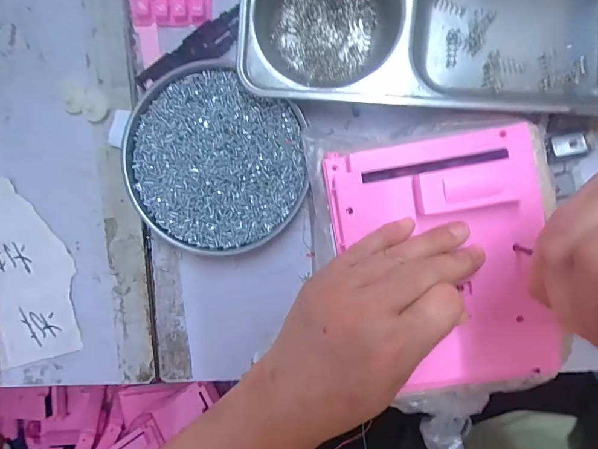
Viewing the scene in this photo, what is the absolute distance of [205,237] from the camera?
0.29 m

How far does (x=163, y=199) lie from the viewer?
292mm

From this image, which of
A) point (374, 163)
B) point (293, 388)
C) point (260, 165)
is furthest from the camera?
point (260, 165)

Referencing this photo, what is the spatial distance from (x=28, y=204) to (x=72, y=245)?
49 millimetres

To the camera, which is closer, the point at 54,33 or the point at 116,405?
the point at 54,33

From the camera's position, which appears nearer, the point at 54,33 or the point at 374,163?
the point at 374,163

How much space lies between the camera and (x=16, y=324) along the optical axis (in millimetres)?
318

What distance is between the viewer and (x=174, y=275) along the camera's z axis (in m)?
0.32

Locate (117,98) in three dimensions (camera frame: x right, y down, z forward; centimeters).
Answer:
(-13.9, -9.6, 29.9)

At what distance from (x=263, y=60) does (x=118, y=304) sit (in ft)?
0.71

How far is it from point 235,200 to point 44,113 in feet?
0.54

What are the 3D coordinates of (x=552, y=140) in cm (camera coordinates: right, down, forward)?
(17.8, -5.9, 27.4)

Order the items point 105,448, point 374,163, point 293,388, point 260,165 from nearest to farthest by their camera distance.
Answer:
point 293,388, point 374,163, point 260,165, point 105,448

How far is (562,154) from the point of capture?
27.0 centimetres

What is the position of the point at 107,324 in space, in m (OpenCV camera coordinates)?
(-0.152, 0.080, 0.311)

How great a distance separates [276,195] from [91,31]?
0.19m

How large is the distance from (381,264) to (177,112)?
186mm

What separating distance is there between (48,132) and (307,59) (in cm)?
20.7

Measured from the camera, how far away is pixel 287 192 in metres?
0.29

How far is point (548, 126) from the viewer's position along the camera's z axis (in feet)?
0.91

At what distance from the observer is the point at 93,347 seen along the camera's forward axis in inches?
12.44

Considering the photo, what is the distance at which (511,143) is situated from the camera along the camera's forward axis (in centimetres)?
23.5
